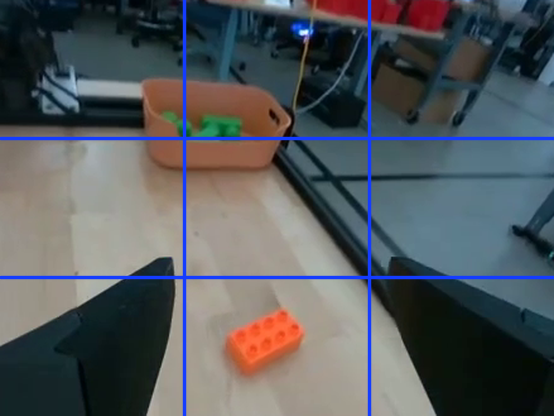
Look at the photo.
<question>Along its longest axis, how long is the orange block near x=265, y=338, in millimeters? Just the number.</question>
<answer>66</answer>
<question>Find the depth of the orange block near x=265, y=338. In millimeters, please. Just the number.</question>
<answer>338</answer>
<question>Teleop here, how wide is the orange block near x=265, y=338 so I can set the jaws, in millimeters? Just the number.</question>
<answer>36</answer>
